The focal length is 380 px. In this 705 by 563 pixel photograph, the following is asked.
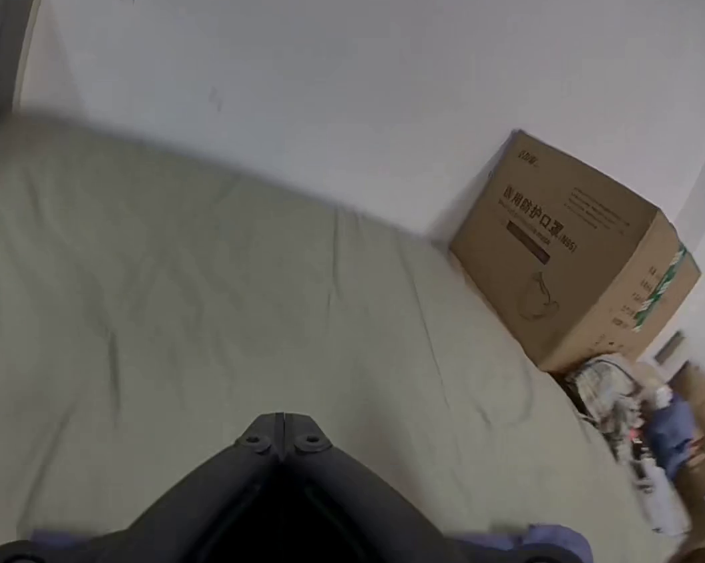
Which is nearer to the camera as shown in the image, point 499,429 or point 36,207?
point 36,207

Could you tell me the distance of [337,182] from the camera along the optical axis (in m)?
1.136

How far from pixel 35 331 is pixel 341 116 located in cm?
94.4

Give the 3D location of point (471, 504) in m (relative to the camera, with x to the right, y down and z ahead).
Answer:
(0.168, 0.296, 0.443)

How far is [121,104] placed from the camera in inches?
32.51

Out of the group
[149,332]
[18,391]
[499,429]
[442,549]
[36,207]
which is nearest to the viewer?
[442,549]

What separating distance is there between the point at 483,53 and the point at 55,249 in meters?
1.207

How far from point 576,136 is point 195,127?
1.334m

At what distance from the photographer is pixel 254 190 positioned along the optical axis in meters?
0.924

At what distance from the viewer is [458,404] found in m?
0.613

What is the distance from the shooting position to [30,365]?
275 millimetres

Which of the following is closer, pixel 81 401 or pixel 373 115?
pixel 81 401

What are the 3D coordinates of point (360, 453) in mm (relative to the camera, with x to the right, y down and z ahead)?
(15, 206, 429)

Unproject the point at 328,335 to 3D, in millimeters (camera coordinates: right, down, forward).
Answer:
(-36, 84, 586)

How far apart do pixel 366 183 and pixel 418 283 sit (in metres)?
0.398

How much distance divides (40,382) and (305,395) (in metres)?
0.305

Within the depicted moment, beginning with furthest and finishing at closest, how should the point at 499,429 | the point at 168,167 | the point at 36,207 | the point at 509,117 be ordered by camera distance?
the point at 509,117
the point at 168,167
the point at 499,429
the point at 36,207

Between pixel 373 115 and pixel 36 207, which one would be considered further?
pixel 373 115

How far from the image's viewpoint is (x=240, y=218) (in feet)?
2.481

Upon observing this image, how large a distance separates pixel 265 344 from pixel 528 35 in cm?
121.6

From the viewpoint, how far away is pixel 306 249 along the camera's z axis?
79.2 centimetres

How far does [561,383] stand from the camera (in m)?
0.922

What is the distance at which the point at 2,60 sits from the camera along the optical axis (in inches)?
20.64
